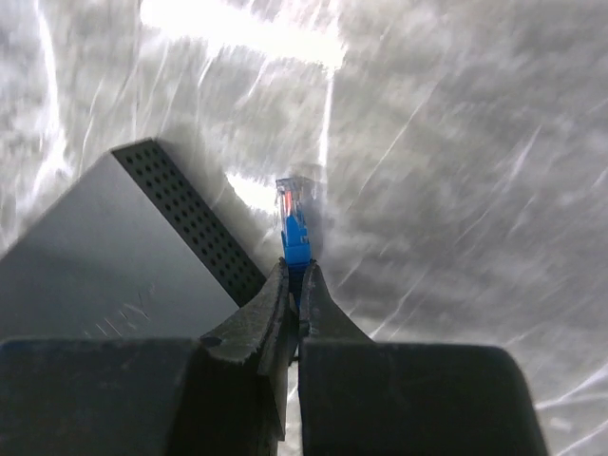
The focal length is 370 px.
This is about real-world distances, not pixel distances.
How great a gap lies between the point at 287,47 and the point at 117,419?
117 mm

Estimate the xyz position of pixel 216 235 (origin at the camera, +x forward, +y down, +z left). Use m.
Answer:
(0.144, 0.003, 0.037)

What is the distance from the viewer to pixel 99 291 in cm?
14.6

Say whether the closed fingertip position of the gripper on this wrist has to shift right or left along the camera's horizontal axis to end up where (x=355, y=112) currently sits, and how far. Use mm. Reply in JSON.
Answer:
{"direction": "right", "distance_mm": 20}

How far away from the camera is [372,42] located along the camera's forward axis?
0.377 ft

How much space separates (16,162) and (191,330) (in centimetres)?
10.8

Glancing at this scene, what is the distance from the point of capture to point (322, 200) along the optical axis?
0.139m

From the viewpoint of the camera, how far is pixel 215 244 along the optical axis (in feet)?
0.463

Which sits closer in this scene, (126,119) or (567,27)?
(567,27)

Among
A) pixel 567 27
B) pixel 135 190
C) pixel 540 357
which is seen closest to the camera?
pixel 567 27

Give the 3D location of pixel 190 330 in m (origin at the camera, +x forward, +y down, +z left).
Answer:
(0.143, 0.040, 0.046)

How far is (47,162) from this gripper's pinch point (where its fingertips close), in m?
0.117

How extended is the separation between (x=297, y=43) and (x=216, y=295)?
90mm

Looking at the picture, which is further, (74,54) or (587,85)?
(74,54)

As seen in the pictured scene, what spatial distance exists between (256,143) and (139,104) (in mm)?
47

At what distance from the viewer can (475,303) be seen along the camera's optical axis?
0.465 feet

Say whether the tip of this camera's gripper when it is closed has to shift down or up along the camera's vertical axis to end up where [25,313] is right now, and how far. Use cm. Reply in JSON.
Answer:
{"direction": "down", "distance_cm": 1.9}

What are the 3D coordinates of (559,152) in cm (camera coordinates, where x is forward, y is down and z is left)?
(11.6, -2.3, -7.8)

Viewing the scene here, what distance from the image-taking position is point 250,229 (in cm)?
15.0

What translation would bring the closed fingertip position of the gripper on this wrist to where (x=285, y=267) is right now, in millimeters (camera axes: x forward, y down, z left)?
(-15, -4, 4)

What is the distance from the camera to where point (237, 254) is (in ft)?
0.493

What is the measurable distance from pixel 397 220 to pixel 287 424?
0.286 feet

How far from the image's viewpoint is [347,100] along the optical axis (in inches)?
4.85

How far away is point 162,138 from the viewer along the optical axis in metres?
0.142

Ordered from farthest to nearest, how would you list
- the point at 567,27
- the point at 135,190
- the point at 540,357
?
1. the point at 540,357
2. the point at 135,190
3. the point at 567,27

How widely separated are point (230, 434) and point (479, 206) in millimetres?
109
